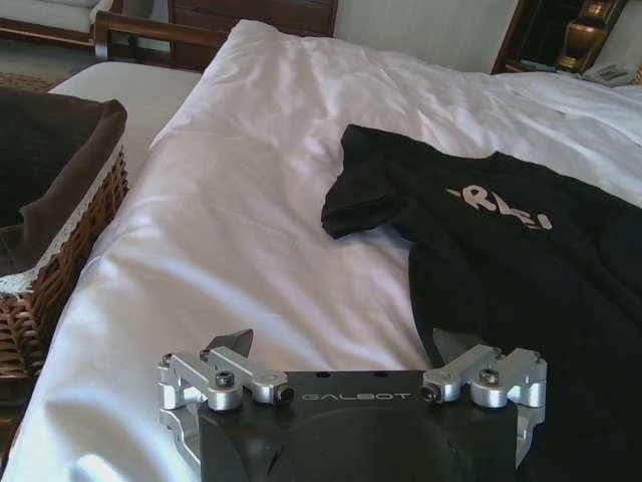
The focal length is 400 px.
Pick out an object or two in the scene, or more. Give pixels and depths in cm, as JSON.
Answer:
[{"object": "T-shirt", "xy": [522, 271], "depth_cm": 41.6}]

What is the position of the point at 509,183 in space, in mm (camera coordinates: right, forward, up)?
(292, 613, 99)

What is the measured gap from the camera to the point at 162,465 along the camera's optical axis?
0.180 m

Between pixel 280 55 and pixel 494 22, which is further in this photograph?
pixel 494 22

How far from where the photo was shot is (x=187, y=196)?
1.185 ft

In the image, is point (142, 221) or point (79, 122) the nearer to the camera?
point (142, 221)

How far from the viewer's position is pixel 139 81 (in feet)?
4.123

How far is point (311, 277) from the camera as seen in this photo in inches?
13.95

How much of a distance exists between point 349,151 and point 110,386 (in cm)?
44.4

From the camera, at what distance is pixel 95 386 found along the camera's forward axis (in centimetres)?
19.4

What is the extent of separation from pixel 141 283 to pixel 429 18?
365.5 cm

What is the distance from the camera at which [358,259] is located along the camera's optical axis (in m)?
0.394

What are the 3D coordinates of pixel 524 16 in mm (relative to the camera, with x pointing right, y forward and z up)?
(1633, 3154, 1853)

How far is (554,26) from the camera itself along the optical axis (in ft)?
10.309

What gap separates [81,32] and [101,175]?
2.641 meters

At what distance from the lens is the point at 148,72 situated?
1.357m

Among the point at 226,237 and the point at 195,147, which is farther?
the point at 195,147

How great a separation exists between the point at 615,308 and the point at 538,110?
1004mm
